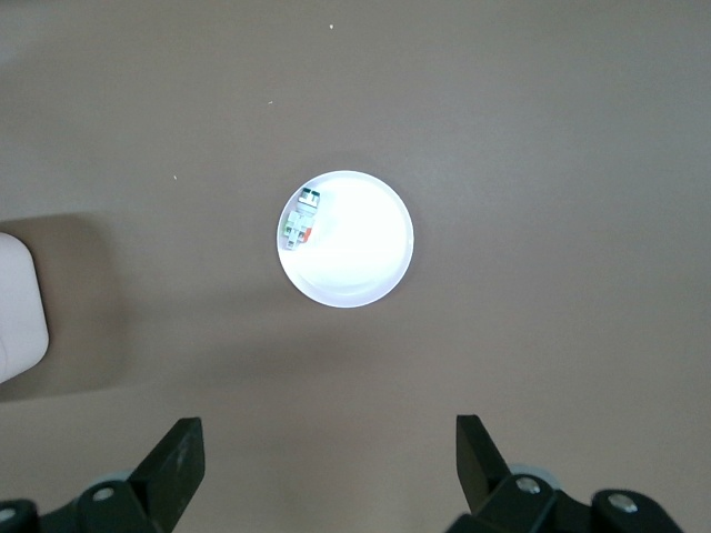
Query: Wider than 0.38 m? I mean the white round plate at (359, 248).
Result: No.
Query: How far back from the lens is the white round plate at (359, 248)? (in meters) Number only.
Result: 0.59
